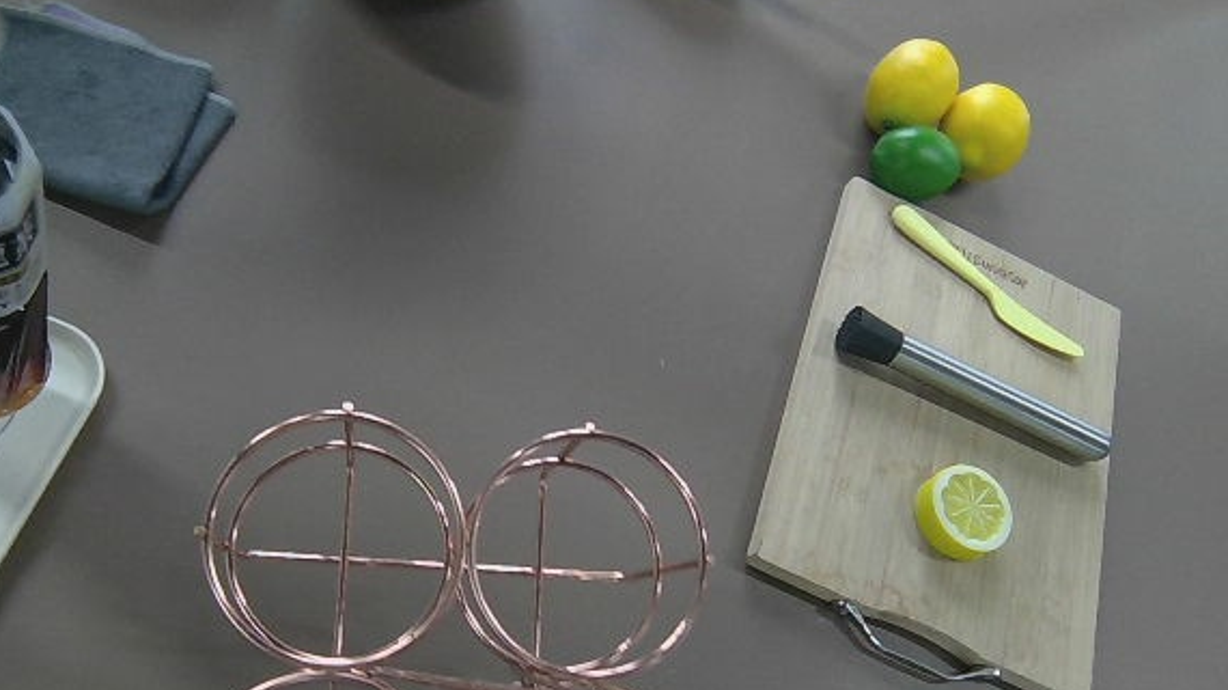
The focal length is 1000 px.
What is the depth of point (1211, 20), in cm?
87.6
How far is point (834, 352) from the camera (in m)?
0.633
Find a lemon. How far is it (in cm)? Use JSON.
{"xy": [961, 503], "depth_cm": 59.2}
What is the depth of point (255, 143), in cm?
58.6
